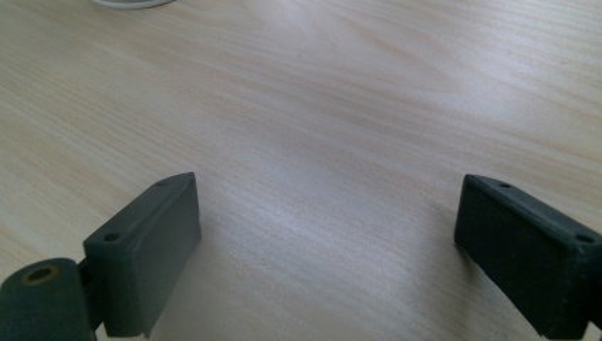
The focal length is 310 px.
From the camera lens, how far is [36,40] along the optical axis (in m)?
0.14

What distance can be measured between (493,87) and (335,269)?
0.10 meters

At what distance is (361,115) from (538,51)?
0.309 ft

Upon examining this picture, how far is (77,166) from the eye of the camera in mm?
113

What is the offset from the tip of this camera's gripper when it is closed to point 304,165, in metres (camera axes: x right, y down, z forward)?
(-0.007, -0.008, 0.002)

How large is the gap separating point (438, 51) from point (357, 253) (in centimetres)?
10.3

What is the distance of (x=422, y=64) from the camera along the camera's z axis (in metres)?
0.14

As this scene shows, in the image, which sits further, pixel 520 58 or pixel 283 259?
pixel 520 58

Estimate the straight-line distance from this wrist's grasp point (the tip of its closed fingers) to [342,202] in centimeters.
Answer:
0.9

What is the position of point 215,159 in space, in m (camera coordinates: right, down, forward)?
(-0.032, -0.004, 0.115)

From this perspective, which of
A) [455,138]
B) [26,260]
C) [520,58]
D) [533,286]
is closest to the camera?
[533,286]

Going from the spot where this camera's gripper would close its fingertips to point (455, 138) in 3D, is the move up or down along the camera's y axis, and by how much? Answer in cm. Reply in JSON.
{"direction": "up", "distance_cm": 1.9}

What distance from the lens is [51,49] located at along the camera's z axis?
14.3 cm

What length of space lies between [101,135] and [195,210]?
6.4 cm

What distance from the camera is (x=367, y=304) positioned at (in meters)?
0.09

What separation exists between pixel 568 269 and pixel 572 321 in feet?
0.03

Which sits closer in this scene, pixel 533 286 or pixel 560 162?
pixel 533 286

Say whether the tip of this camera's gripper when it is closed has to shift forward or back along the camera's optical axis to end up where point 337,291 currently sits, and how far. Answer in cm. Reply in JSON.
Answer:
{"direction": "back", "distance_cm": 1.9}

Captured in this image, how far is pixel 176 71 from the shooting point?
0.447ft

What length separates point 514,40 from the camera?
0.15 meters

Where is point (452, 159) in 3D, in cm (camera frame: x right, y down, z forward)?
(5.7, -0.4, 11.5)

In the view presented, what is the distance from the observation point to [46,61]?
13.9 cm

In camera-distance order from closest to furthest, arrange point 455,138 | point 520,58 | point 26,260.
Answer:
point 26,260 → point 455,138 → point 520,58

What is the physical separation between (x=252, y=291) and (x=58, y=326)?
53mm

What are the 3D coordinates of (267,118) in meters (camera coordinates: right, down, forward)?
(-0.013, -0.021, 0.124)

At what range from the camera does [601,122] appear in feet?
0.40

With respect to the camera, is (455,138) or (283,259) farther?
(455,138)
